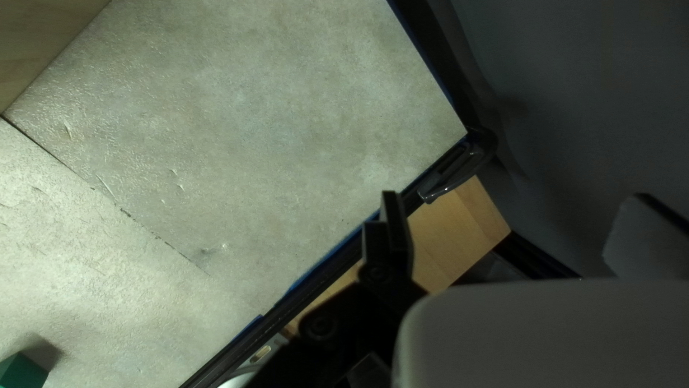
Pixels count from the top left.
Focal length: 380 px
What's the depth to the spot at [25, 246]?
33.5 cm
How far away from the viewer does the spot at [101, 249] sit?
35.4 cm
the spot at [457, 289] vs the spot at [487, 63], which is further away
the spot at [487, 63]
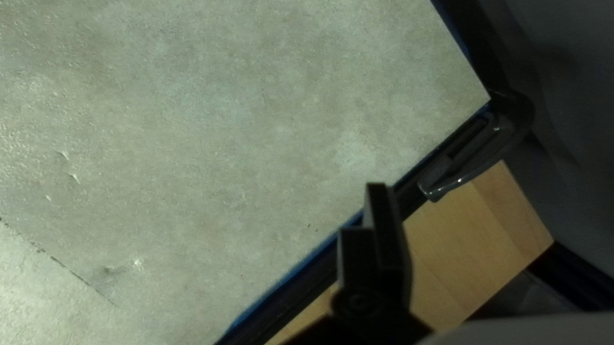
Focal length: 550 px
What's the depth to the spot at [486, 138]?
40.3 cm
How far away from the viewer does the spot at [380, 33] sit?
38.2 cm
the spot at [550, 7] vs the spot at [223, 54], which is further away
the spot at [550, 7]
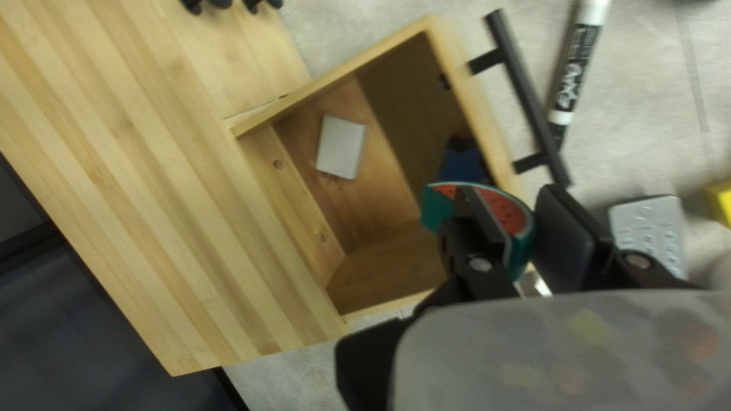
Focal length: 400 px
What's the depth to the spot at [703, 196]?
33.8 cm
How far away from the viewer does the spot at [173, 118] sit?
25.9 cm
the spot at [709, 95] vs the spot at [582, 217], which is further away
the spot at [709, 95]
